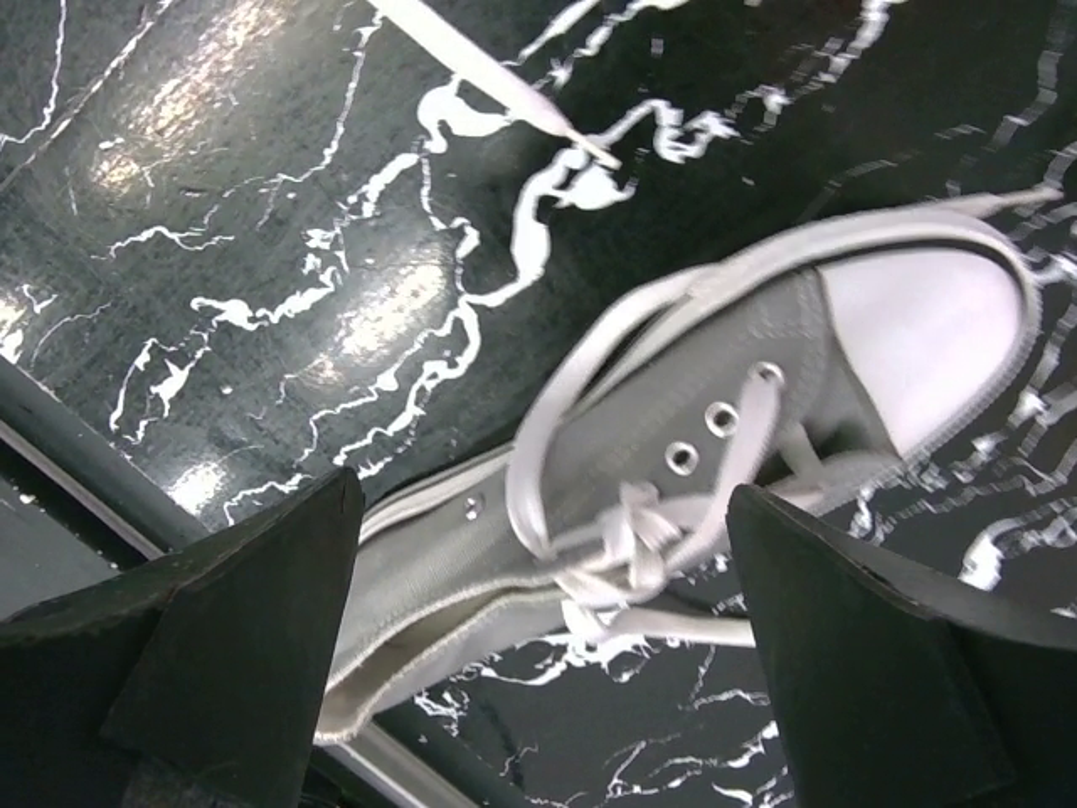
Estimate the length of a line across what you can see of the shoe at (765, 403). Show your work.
Physical size ≈ 24.7 cm
Opposite edges: (443, 677), (1010, 195)
Size in pixels = √((1010 - 443)² + (677 - 195)²) = 744 px
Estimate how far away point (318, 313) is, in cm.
22.8
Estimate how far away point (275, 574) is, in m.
0.105
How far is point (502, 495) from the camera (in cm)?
20.0
